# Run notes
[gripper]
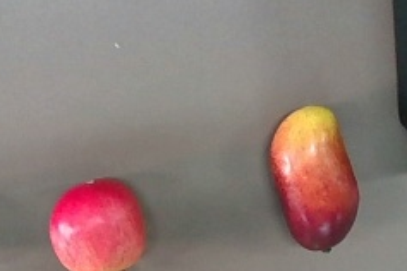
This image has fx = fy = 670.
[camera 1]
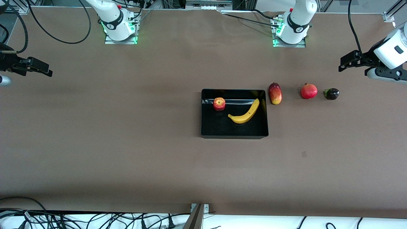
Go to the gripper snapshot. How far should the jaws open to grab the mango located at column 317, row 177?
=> Maybe 63 millimeters.
